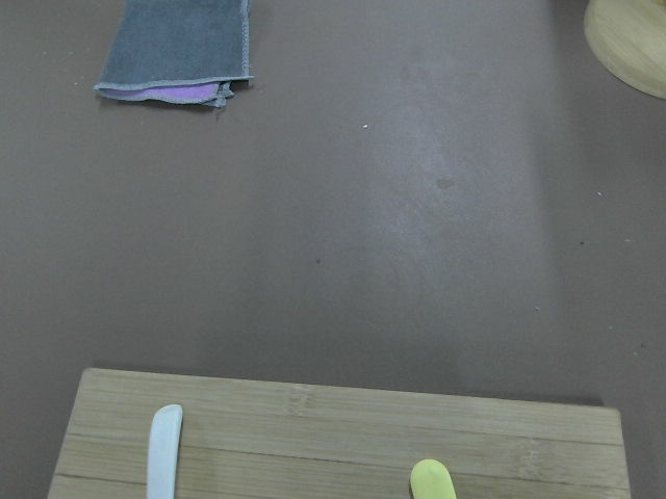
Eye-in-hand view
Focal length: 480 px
### how far away is pixel column 282, row 298 from the camera in this shot
Use inches. Tell me briefly.
Looks like 13.3 in.

### Compared with pixel column 561, row 216, is pixel column 10, row 88 closer to the camera?
no

### Is pixel column 61, row 340 out past 20 in from the camera?
no

### So how far away from us is pixel column 351, row 228 in this picture? Use inches. Tell me briefly.
Approximately 14.0 in.

### As seen in the photo, which lies farther from the camera: pixel column 236, row 307 or pixel column 290, row 62? Answer in a sentence.
That would be pixel column 290, row 62.

### how far apart pixel column 290, row 62 and pixel column 351, row 228
Use inches. Answer in a sentence.
I get 6.7 in.

### how far is pixel column 10, row 88 from pixel column 236, row 307 in real life
Use inches. Tell me briefly.
roughly 12.2 in

